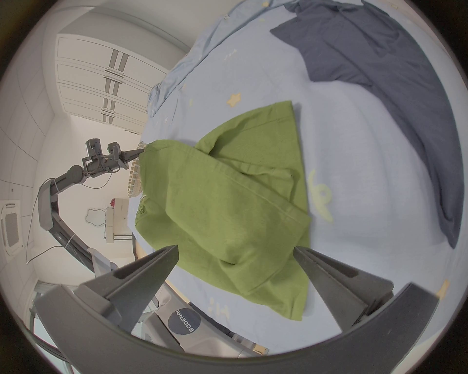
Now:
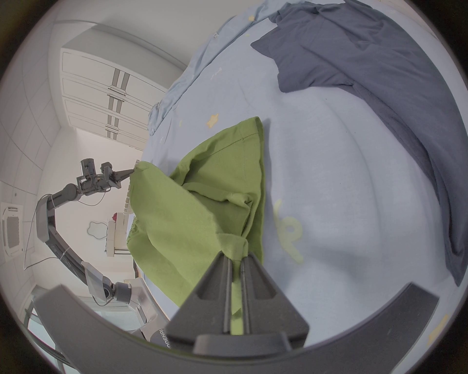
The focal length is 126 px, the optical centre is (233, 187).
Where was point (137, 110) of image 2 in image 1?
[136, 91]
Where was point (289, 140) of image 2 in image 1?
[319, 123]
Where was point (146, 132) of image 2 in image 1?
[144, 114]
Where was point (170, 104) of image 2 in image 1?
[173, 84]
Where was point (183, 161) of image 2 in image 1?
[206, 138]
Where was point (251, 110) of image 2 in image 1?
[280, 92]
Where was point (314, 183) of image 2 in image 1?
[341, 159]
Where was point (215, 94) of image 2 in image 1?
[233, 74]
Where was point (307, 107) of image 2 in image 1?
[333, 98]
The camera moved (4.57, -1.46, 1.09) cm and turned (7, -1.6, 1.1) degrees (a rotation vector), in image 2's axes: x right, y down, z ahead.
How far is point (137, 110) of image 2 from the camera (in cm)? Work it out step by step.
In image 1: (136, 91)
Lens distortion: too large to triangulate
Depth ~ 116.7 cm
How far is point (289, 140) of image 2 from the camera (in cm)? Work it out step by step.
In image 1: (319, 123)
Lens distortion: too large to triangulate
Depth ~ 11.1 cm
